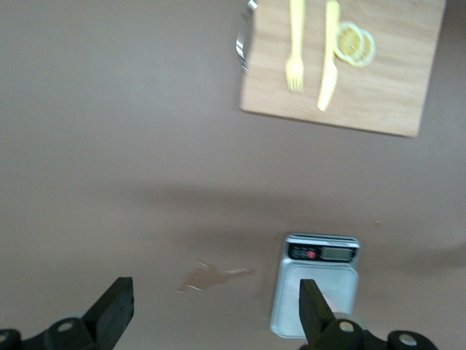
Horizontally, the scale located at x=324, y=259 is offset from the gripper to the right.
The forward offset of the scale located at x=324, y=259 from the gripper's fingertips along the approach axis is 342 mm.
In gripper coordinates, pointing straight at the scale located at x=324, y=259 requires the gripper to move down.
